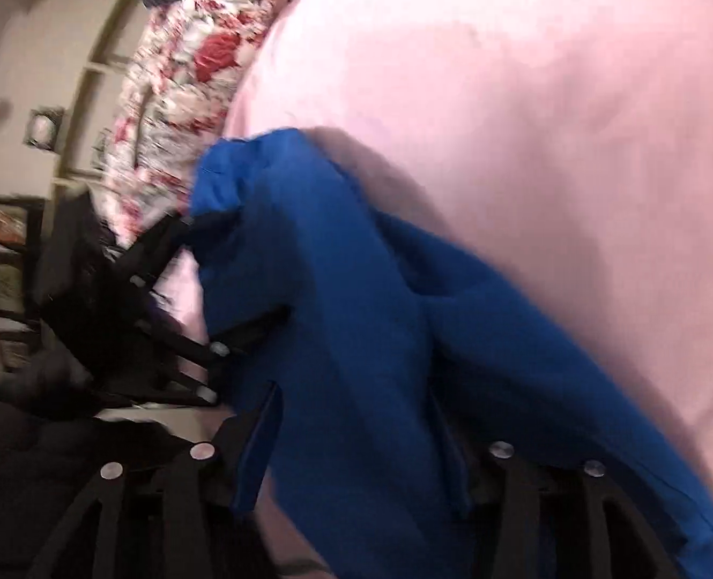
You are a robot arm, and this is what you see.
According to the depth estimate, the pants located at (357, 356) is 4.8 inches from the camera.
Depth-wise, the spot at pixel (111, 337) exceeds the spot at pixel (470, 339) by 1.6 inches.
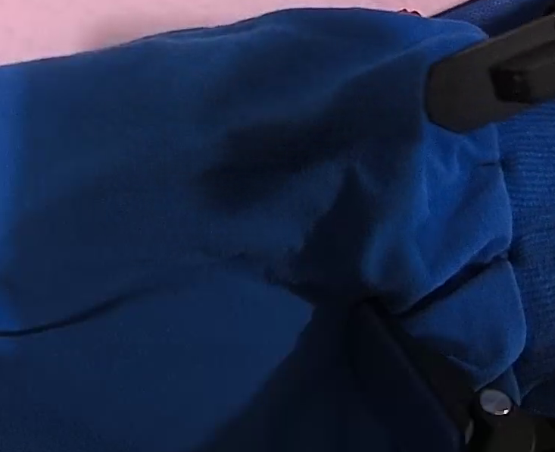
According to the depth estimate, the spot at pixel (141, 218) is 3.8 inches from the camera.
